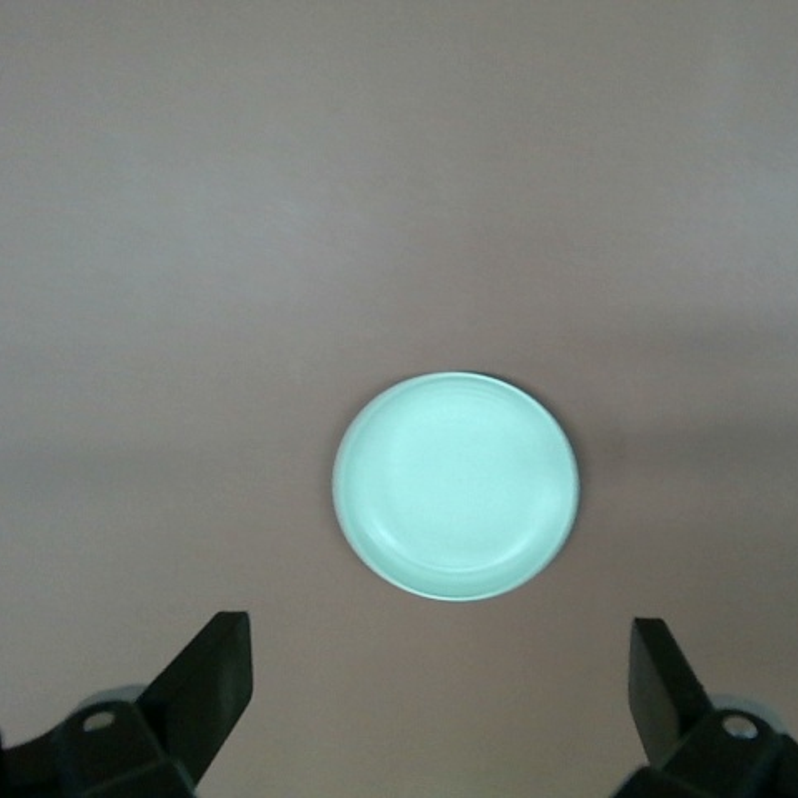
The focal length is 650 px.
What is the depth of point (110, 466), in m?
0.553
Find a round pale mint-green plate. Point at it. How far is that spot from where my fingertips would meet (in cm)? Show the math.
Where the fingertips would meet: pixel (441, 649), depth ≈ 16.4 cm
Round pale mint-green plate: pixel (456, 486), depth ≈ 55.8 cm
Forward = object depth - fingertip depth = 55.8 - 16.4 = 39.4 cm
Right of the fingertips ≈ -1.2 cm
Down from the fingertips ≈ 0.7 cm
Distance = sqrt(forward^2 + right^2 + down^2) = sqrt(39.4^2 + (-1.2)^2 + 0.7^2) = 39.4 cm
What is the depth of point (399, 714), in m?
0.605
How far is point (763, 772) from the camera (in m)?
0.095
